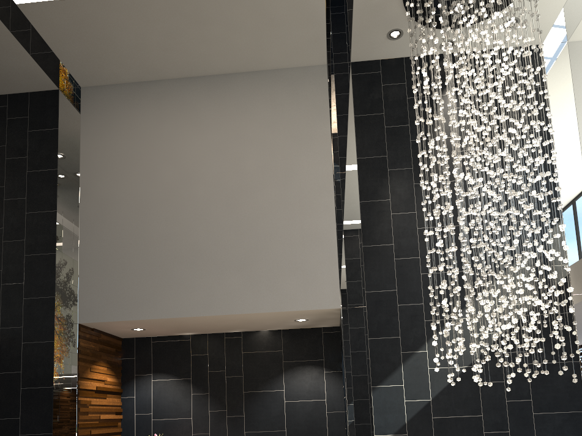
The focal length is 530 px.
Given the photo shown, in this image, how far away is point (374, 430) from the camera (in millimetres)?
5603

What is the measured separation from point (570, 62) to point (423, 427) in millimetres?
4762

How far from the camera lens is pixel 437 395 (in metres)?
5.69

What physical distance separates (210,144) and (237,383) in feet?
10.5

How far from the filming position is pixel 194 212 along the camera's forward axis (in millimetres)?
6726

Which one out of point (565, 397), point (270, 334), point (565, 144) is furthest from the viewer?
point (270, 334)

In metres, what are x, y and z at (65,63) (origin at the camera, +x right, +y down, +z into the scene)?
(-2.74, -1.82, 7.04)

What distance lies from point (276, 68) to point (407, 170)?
214 centimetres

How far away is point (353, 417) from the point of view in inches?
223

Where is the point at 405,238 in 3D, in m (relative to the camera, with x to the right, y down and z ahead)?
(1.36, 0.24, 6.38)

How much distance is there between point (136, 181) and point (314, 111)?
94.5 inches

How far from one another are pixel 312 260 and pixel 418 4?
2.94 m

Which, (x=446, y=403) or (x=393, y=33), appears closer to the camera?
(x=446, y=403)

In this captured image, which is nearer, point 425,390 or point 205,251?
point 425,390

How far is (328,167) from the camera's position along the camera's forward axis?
22.3ft

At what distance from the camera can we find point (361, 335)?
236 inches

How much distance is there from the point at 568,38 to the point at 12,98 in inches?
278

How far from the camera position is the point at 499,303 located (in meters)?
6.01

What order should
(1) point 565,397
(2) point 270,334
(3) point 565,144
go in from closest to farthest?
(1) point 565,397
(3) point 565,144
(2) point 270,334

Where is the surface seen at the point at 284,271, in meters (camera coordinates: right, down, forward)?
(-0.07, 0.63, 6.36)

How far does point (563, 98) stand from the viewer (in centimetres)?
684

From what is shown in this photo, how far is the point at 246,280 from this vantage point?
636 centimetres

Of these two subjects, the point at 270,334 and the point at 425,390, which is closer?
the point at 425,390
